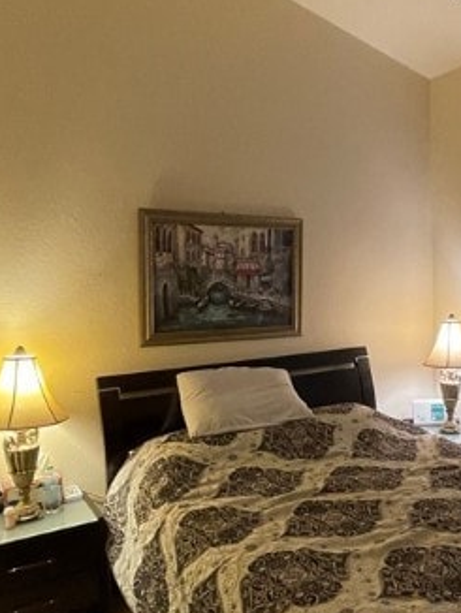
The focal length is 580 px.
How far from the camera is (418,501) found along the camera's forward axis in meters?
2.02

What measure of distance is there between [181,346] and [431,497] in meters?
1.52

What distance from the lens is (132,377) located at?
2.96 m

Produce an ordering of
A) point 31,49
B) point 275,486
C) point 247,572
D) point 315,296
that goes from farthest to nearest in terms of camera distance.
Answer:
point 315,296 > point 31,49 > point 275,486 > point 247,572

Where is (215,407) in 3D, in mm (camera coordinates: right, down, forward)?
(-47, 482, 2817)

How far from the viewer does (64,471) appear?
9.46 feet

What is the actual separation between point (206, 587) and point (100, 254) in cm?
167

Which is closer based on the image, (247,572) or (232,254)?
(247,572)

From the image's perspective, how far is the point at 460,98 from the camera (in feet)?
11.4

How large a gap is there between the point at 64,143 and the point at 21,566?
1818 millimetres

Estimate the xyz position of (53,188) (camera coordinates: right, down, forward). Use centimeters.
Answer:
(-77, -54, 283)

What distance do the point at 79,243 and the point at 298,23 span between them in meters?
1.76

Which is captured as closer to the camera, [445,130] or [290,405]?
[290,405]

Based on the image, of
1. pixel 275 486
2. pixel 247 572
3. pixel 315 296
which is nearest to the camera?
pixel 247 572

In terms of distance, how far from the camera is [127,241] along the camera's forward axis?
2967 mm

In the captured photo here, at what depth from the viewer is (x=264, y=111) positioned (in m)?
3.23

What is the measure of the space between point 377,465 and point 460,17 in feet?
7.93

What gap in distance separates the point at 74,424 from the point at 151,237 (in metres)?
0.96

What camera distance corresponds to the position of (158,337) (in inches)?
119

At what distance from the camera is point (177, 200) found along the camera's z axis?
3.06 meters

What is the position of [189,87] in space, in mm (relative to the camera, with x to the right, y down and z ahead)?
(-183, -1126, 3064)

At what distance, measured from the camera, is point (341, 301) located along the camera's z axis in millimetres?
3488

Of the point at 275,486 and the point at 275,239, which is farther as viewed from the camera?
the point at 275,239
